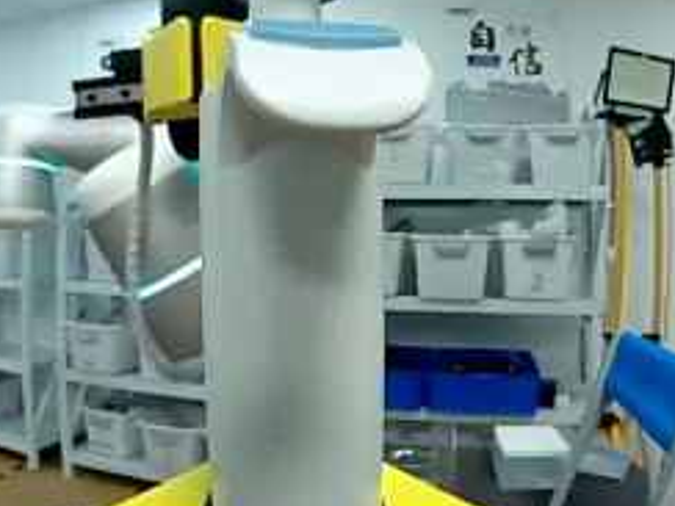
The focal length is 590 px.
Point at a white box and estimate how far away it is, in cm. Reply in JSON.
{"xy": [449, 261], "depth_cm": 203.9}
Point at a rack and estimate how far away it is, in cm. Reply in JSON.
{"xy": [40, 371], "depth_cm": 289.5}
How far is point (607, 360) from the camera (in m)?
0.592
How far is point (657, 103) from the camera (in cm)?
174.5
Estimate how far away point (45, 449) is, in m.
2.907
